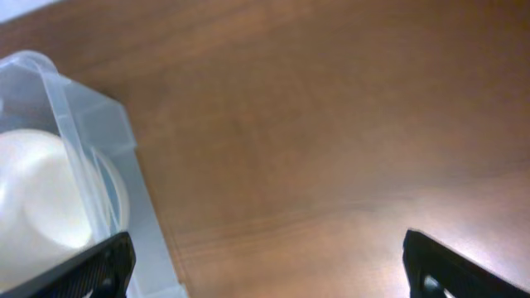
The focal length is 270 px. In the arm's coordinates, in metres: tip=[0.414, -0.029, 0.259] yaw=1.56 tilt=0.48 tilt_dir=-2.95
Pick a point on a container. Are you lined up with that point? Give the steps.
Container: pixel (30, 89)
Spot straight below the gripper: (283, 182)
Gap right in the picture ≈ -0.277 m
Gap up in the picture ≈ 0.105 m
Picture right, in the arm's axes = (cos(yaw), sin(yaw)) = (cos(1.56), sin(1.56)) = (0.011, 1.000)
Picture up, in the arm's axes = (-sin(yaw), cos(yaw)) = (-1.000, 0.011)
Move = gap right × picture right + gap up × picture up = -0.277 × (0.011, 1.000) + 0.105 × (-1.000, 0.011) = (-0.108, -0.276) m
New position = tip + move = (0.414, -0.029) + (-0.108, -0.276) = (0.306, -0.305) m
Distance to move = √((-0.108)² + (-0.276)²) = 0.296 m
Lined up (within 0.02 m)? 0.296 ≥ 0.02, so no
